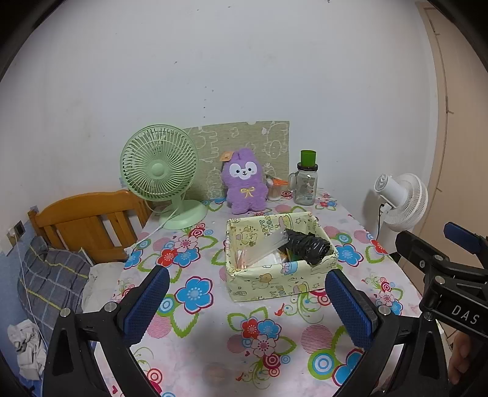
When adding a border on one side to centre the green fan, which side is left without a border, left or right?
Right
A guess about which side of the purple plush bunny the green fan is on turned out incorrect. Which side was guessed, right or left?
Right
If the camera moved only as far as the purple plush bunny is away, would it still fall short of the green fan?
No
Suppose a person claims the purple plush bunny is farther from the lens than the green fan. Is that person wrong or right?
Right
